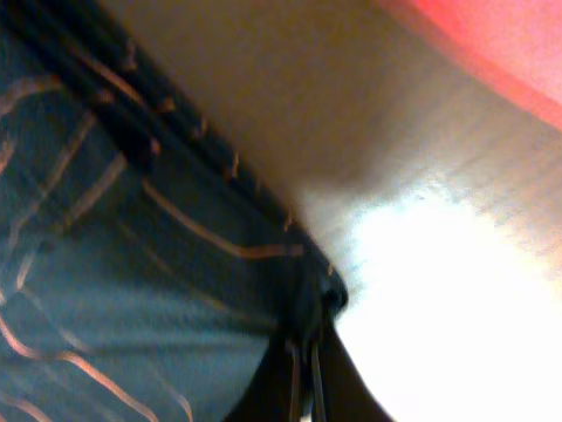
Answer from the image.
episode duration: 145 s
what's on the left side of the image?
dark fabric with thin orange-pink lines
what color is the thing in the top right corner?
It's a pinkish red.
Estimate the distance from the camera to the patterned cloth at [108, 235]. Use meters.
0.093
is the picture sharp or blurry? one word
Blurry
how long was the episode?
The episode lasted 145 s.
